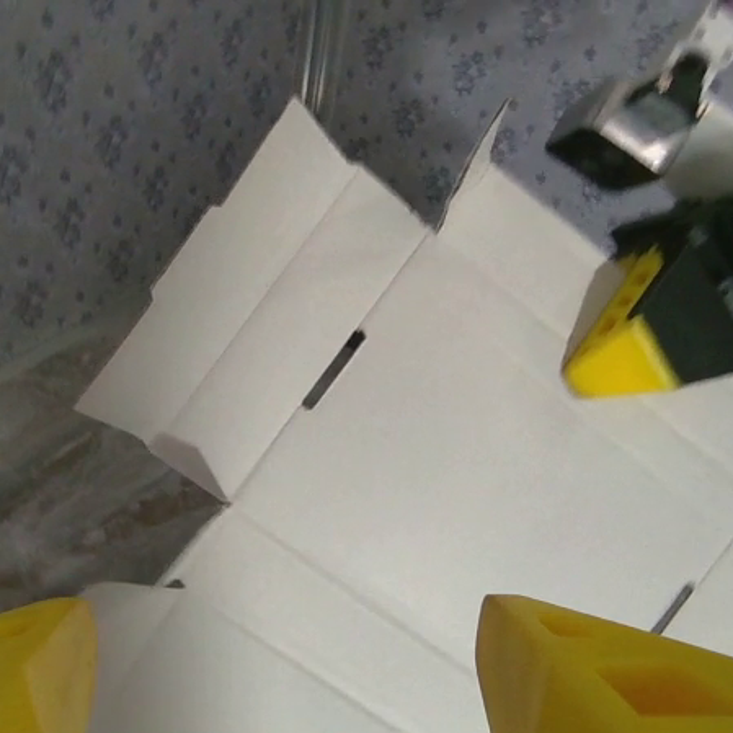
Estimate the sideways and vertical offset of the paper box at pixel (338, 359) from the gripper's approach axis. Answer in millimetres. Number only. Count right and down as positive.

22, 28

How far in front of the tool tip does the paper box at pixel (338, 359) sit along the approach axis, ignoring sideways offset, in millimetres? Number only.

171

